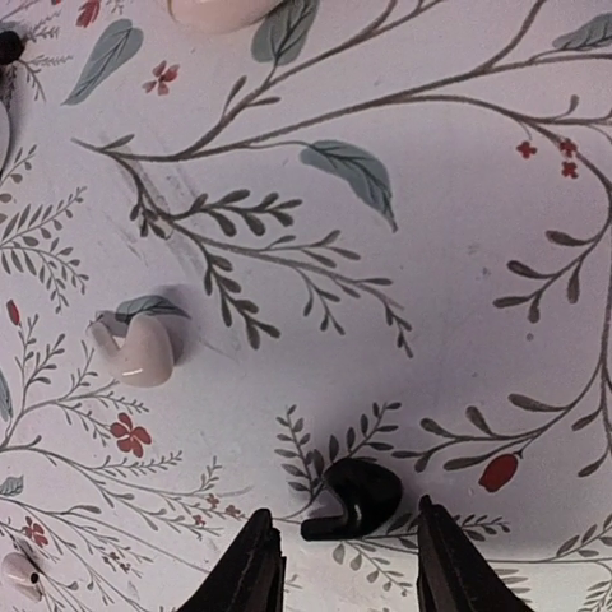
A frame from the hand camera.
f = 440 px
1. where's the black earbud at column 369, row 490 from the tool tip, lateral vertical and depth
0.5 cm right; 0.7 cm up; 0.6 cm forward.
